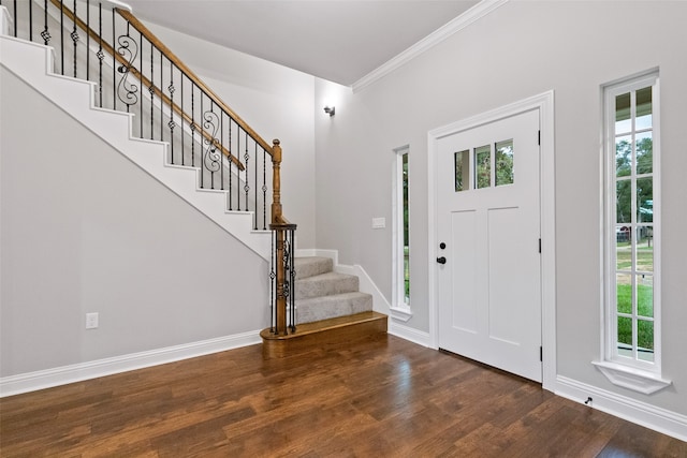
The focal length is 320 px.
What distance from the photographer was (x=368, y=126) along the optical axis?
13.0 ft

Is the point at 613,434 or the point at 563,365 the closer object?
the point at 613,434

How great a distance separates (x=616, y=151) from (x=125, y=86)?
4.74m

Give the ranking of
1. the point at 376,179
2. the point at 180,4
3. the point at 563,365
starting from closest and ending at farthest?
the point at 563,365
the point at 180,4
the point at 376,179

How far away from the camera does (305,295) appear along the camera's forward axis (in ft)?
12.1

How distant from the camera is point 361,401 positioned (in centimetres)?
216

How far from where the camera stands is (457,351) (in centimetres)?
296

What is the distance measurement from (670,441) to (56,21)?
5990 millimetres

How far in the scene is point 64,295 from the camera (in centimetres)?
245

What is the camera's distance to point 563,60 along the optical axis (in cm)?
225

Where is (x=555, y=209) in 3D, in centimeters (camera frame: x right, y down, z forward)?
(153, -14, 229)

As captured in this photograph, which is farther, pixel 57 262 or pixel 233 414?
pixel 57 262

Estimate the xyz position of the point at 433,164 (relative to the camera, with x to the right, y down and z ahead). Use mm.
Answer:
(898, -646, 3178)

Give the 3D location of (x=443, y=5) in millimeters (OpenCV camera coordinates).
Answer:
(862, -1919, 2725)

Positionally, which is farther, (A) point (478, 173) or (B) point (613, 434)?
(A) point (478, 173)

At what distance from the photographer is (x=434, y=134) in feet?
10.3

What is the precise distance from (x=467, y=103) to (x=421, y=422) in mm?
2578

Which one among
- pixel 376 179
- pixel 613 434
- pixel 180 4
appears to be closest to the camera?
pixel 613 434

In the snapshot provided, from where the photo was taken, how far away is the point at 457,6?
274 cm

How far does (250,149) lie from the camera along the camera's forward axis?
4562mm

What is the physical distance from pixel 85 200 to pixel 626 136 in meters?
3.95

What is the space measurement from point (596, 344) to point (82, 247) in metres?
3.82

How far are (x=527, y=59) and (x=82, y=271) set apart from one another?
387 centimetres
